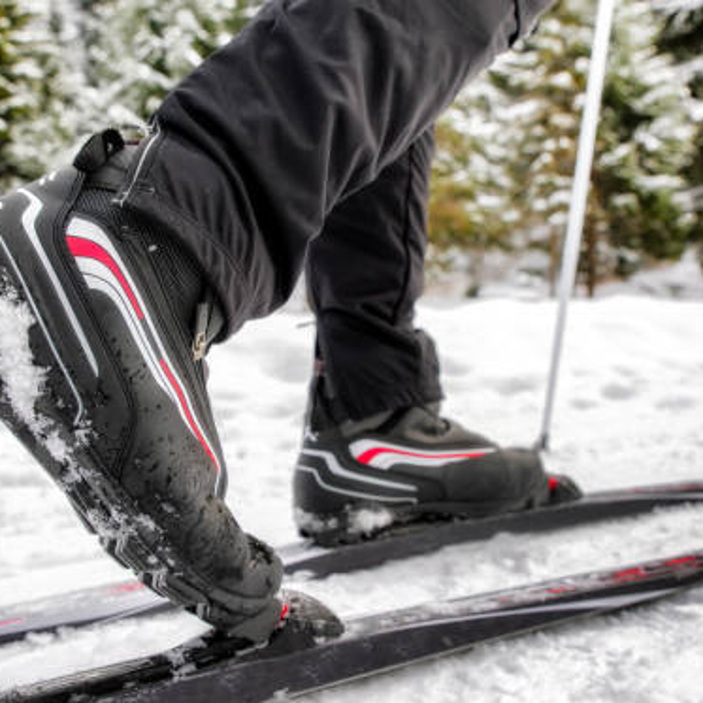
lens-to-second black boot at pixel (408, 474) distance: 71.1 cm
range to the black ski boot at pixel (100, 376): 41.7 cm
the black ski boot at pixel (100, 376) to the second black boot at pixel (408, 474) dist: 37.9 cm
camera-nearest of the surface at (370, 515) and the surface at (27, 217): the surface at (27, 217)
the surface at (196, 127) depth (from camera): 43.3 cm
the surface at (296, 89) range from camera: 43.2 cm
true distance the surface at (370, 515) to the surface at (27, 217): 42.7 cm
